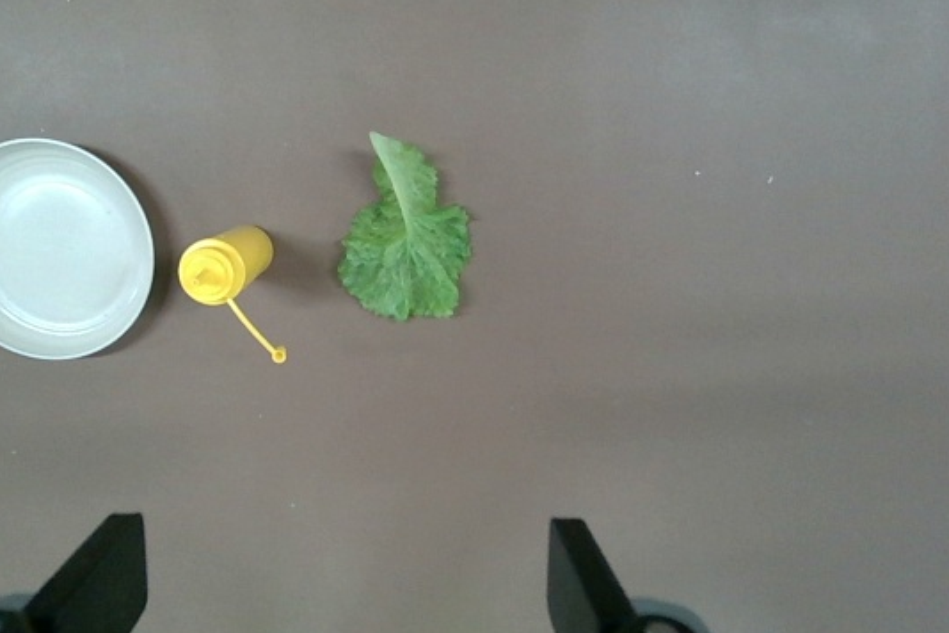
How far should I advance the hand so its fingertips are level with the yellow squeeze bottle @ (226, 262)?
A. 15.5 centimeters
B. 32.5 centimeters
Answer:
B
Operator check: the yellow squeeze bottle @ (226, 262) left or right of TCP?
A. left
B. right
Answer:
A
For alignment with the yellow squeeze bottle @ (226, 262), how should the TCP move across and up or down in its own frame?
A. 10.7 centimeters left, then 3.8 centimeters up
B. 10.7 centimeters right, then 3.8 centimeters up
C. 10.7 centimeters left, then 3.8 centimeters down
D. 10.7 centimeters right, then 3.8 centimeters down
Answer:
A
